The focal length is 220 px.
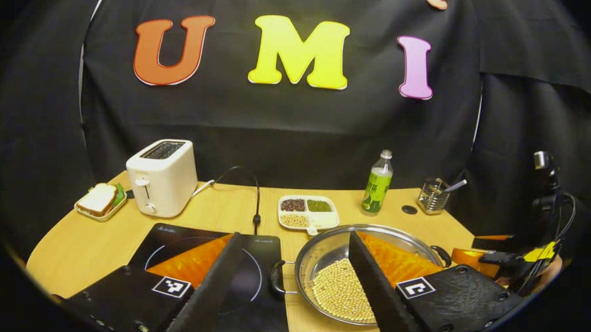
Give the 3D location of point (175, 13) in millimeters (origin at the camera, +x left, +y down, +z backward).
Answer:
(445, -605, -482)

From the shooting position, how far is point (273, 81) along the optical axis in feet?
2.241

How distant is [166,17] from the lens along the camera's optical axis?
0.481m

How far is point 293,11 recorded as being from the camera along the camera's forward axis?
22.47 inches

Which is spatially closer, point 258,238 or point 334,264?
point 334,264

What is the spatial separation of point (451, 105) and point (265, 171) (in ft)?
2.838

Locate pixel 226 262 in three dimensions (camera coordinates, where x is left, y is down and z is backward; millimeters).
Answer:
(41, 67, -112)

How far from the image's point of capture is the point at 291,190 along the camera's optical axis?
0.681 meters

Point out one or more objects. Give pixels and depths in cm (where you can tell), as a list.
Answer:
- induction cooktop [250, 303]: 24.7 cm
- pot [341, 287]: 29.3 cm
- counter [97, 236]

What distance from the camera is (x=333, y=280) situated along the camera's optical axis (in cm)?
31.0

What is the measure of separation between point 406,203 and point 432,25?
865mm

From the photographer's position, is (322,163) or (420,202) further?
(322,163)

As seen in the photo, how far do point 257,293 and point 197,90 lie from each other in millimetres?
692

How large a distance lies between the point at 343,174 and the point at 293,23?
0.666 meters

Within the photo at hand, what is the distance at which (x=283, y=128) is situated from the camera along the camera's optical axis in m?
0.730

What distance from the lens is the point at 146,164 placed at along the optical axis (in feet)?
1.292

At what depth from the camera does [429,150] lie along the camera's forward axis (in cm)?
80.4

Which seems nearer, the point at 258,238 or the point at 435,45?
the point at 258,238
